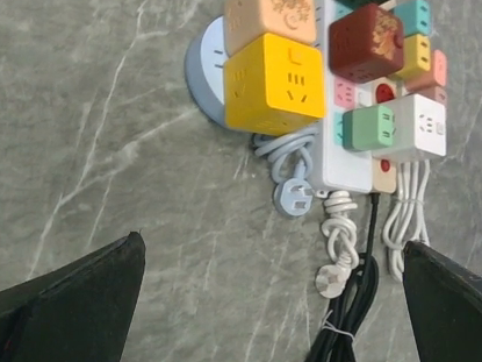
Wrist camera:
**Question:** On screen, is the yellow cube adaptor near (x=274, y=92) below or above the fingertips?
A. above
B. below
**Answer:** A. above

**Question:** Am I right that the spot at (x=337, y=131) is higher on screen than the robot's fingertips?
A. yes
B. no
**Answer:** A. yes

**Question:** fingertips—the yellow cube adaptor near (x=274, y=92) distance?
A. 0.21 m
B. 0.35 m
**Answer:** A. 0.21 m

